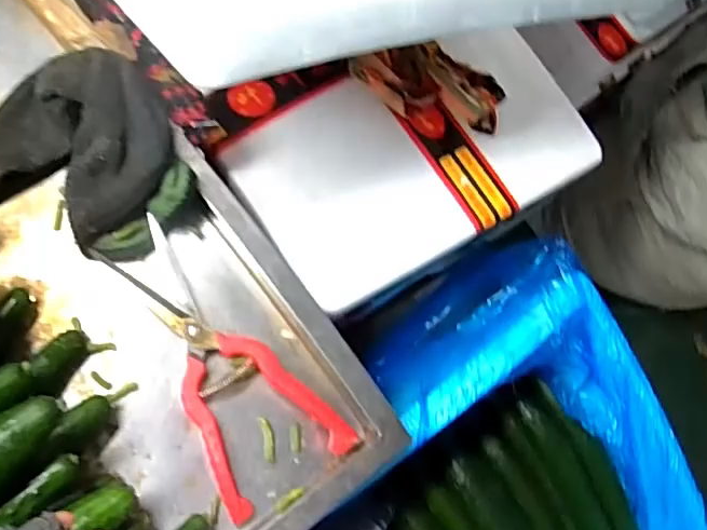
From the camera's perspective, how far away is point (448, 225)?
599 mm

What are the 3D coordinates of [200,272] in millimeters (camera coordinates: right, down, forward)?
(-109, 4, 468)

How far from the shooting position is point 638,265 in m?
1.40

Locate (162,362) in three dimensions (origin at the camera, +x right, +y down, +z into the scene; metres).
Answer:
(-0.131, 0.066, 0.441)

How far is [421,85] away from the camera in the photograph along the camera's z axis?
2.025 feet

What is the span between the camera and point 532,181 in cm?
64.5

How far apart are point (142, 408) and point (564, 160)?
0.49 m

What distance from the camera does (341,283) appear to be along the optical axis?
0.55 meters

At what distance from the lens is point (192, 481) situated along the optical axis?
431 millimetres

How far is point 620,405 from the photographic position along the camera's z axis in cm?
63.5

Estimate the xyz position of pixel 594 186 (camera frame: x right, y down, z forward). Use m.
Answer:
(0.558, -0.197, 1.449)

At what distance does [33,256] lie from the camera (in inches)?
17.30

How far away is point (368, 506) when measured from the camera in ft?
1.94

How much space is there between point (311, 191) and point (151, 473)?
273 mm
